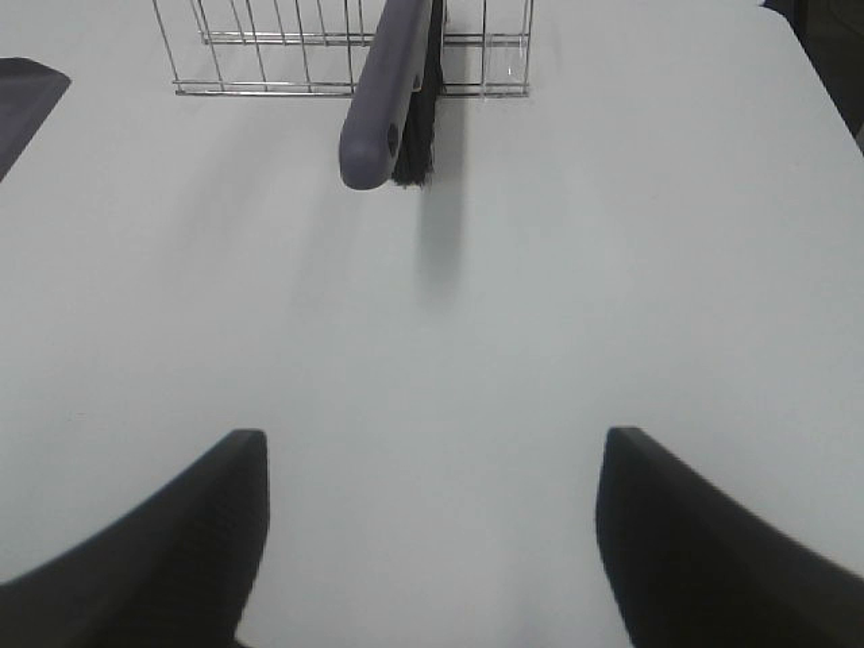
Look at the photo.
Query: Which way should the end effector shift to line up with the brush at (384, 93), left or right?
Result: left
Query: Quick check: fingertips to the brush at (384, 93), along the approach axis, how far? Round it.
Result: roughly 27 cm
